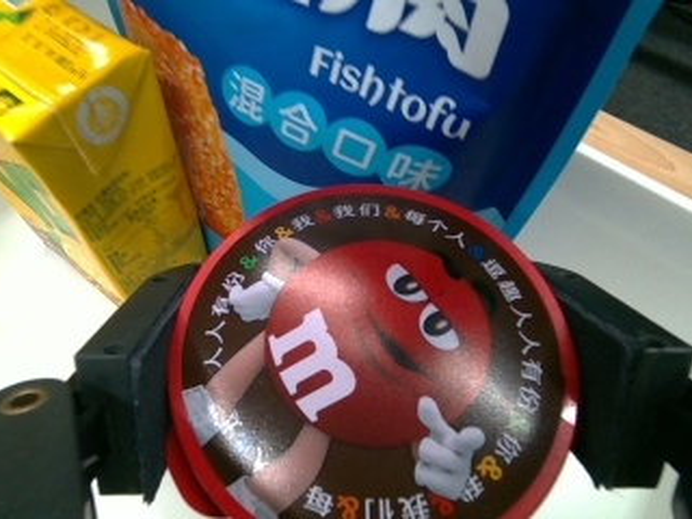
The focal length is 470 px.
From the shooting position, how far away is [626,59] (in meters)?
0.08

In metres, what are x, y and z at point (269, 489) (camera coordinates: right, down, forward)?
(-0.011, 0.033, 0.067)

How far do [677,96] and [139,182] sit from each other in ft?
5.45

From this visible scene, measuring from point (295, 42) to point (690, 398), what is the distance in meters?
0.10

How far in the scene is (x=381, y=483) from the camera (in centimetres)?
6.8

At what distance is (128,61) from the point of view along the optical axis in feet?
0.36

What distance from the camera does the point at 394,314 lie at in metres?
0.08

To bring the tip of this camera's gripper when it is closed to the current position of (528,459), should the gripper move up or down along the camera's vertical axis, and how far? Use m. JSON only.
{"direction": "down", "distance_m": 0.023}

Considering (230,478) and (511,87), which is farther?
(511,87)

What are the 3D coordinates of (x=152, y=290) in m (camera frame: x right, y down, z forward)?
(-0.035, 0.006, 0.084)

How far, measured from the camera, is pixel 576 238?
17.0 cm

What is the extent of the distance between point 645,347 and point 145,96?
121 millimetres

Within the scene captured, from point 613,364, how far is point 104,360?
0.07 m

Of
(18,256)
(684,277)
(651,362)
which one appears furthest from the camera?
(18,256)

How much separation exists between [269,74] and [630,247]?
12.9 centimetres

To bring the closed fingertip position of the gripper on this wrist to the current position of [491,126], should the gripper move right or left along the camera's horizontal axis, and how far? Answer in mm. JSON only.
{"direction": "right", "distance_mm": 27}

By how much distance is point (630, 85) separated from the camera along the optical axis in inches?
54.63

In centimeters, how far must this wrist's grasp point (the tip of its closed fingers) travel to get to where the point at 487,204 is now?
4.2

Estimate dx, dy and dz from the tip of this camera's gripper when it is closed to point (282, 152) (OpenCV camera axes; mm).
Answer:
(-19, -35, 11)

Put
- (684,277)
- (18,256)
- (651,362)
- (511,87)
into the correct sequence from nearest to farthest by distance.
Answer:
1. (651,362)
2. (511,87)
3. (684,277)
4. (18,256)

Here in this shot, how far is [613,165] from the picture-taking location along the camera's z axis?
0.15 metres

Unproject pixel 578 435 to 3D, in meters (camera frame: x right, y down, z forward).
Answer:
(0.038, 0.029, 0.079)

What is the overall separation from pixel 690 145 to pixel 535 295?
151.7 cm

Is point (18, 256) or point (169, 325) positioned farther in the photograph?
point (18, 256)

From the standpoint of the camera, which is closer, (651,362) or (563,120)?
(651,362)

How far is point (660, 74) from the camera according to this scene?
142.8 cm

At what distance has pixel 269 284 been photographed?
0.08 m
